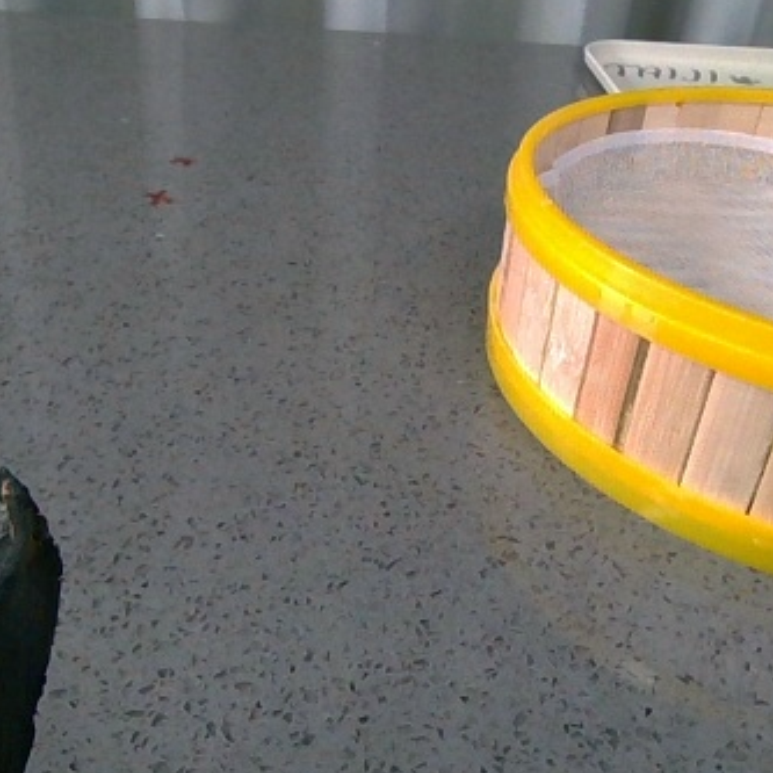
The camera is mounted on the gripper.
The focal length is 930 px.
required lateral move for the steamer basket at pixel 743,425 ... Right
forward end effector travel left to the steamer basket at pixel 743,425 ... 10.8 centimeters
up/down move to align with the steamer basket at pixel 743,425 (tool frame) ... 5.7 centimeters down
